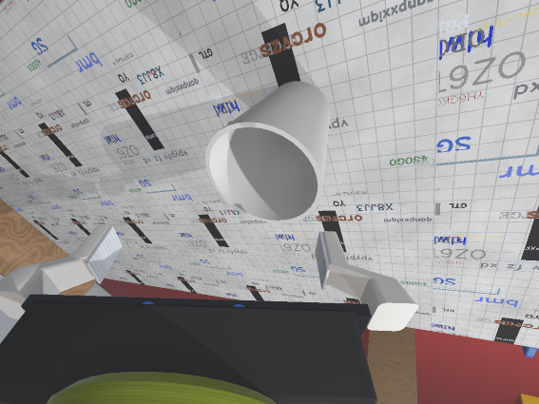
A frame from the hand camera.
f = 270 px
Does reaching the cup mean moving the hand left or right?
right
Does reaching pixel (506,49) mean moving the hand left or right?
right
Does reaching pixel (502,275) mean moving the hand left or right?
right
Does reaching pixel (420,66) mean moving the hand left or right?
right
find the forward offset of the cup from the fingertips along the gripper's axis
Answer in m. Number only.
0.102
